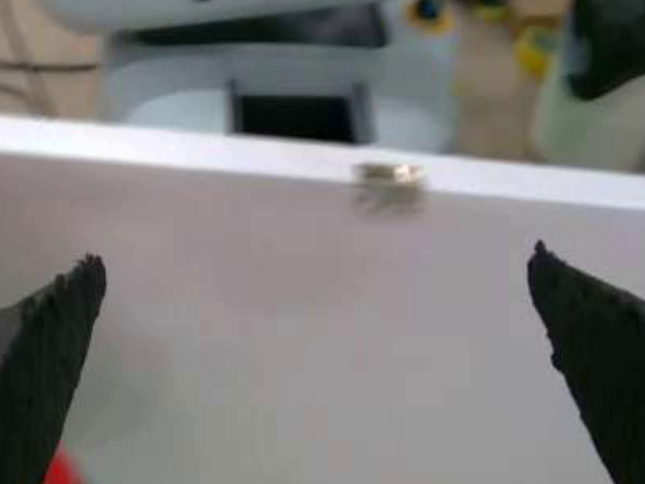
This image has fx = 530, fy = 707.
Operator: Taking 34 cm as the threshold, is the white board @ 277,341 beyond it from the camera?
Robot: Yes
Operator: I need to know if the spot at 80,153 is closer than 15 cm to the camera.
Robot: No
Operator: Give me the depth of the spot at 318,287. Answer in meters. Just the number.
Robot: 0.417
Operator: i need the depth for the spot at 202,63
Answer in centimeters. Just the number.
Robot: 75.0
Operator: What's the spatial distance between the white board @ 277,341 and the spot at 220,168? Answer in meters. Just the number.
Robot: 0.149
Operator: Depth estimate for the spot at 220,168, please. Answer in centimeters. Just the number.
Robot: 34.8
